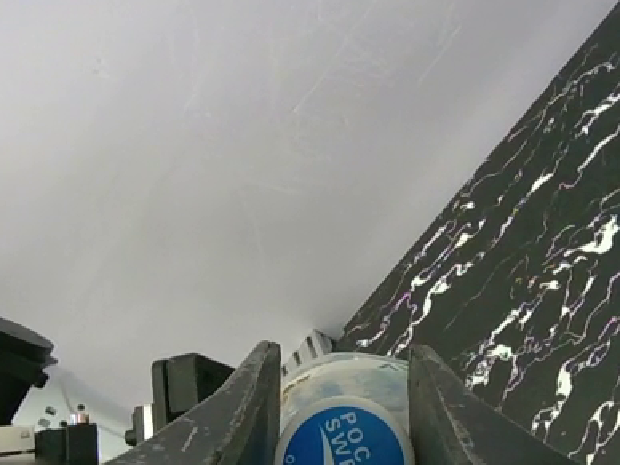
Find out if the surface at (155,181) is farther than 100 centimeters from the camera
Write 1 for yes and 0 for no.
0
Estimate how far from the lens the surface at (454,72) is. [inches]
29.7 inches
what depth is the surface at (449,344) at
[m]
0.644 meters
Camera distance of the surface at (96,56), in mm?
686 millimeters
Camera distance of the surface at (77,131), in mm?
714 millimeters
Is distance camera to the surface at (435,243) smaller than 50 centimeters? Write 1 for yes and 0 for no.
0
